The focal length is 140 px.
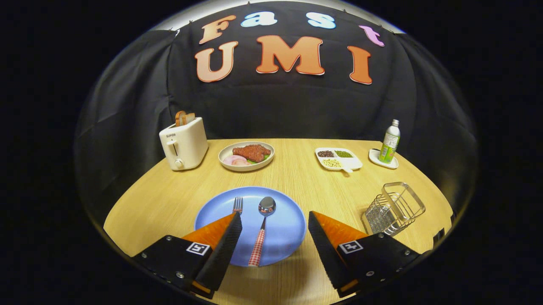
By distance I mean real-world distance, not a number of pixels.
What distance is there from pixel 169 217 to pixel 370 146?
0.84 m

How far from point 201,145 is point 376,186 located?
62.1cm

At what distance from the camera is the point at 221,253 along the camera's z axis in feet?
0.23

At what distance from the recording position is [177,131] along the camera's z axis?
13.52 inches

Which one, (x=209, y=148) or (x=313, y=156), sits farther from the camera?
(x=209, y=148)

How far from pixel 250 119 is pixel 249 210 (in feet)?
1.97

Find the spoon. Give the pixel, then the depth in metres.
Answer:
(263, 228), 0.221 metres

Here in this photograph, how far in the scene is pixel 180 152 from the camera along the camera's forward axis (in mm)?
375

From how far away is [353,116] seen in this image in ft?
2.22

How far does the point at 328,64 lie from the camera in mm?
528

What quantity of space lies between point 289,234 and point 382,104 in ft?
3.06

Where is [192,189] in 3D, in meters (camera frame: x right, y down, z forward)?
(-0.232, 0.101, 0.333)

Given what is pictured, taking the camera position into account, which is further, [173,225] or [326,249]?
[173,225]

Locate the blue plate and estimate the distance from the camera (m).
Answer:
[288,228], 0.224 m

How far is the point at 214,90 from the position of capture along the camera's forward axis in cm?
64.9

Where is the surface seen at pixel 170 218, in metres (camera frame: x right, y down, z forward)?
(-0.246, 0.163, 0.226)

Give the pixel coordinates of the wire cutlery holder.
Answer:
[394, 208]

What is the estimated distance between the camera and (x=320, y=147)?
1.934 ft

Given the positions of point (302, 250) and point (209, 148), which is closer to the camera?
point (302, 250)

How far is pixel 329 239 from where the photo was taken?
82 millimetres
